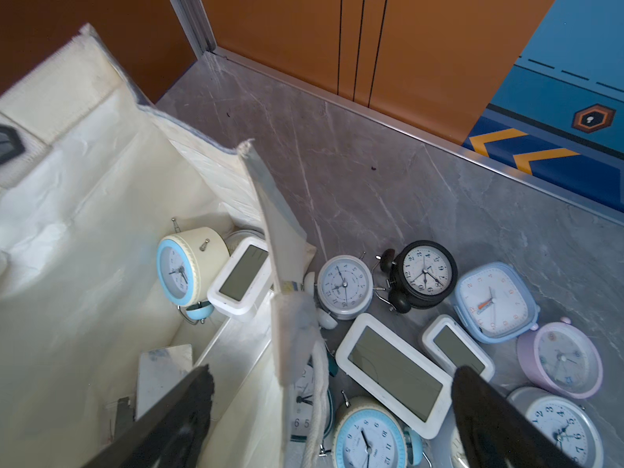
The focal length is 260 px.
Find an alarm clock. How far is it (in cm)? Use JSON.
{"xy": [495, 305], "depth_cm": 36.3}
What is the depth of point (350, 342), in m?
0.332
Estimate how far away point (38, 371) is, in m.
0.241
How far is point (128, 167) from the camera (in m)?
0.228
